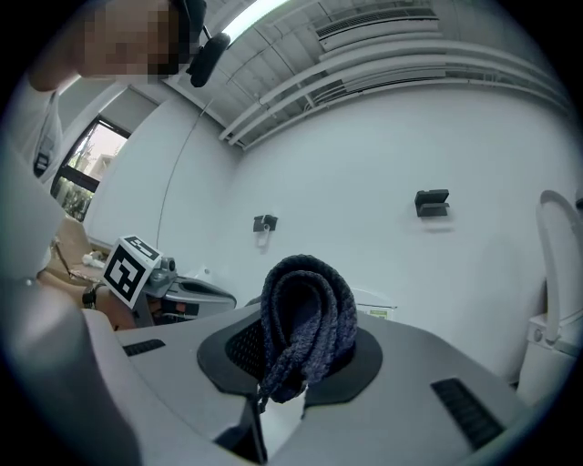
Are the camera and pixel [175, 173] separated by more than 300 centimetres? No.
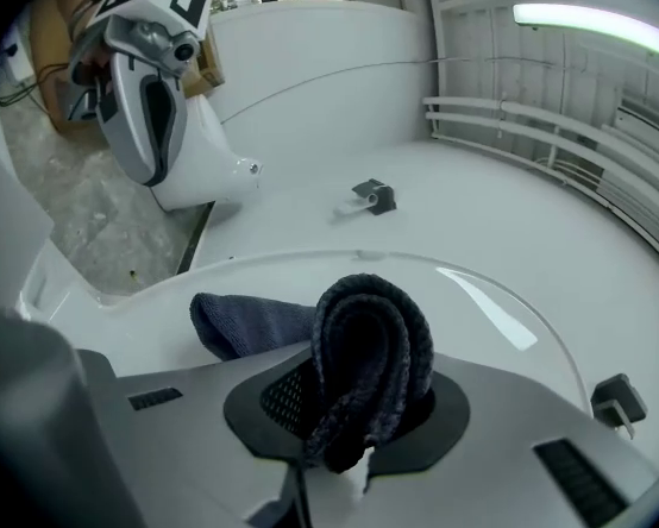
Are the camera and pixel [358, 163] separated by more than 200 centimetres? No.
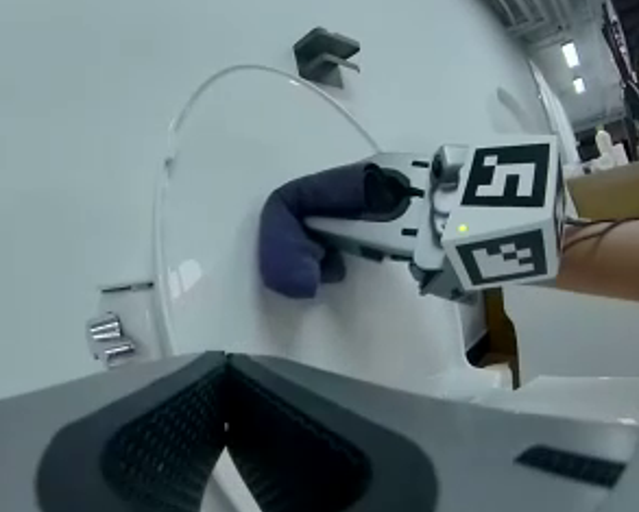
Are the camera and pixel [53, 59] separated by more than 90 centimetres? No.
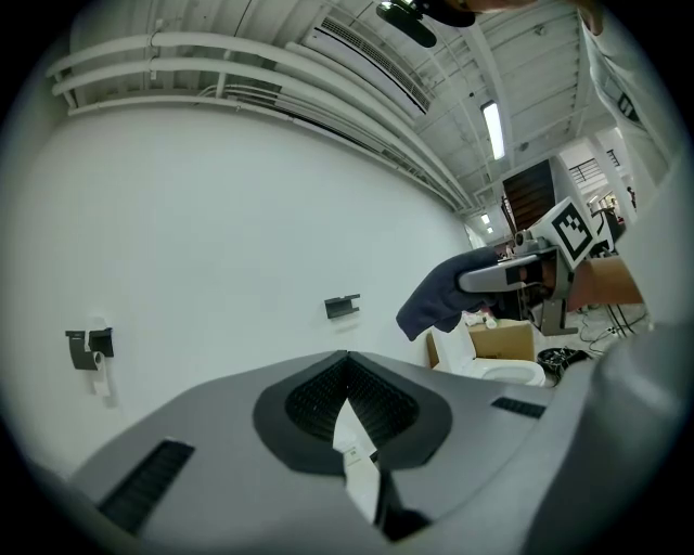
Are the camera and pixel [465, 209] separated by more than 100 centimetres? Yes.
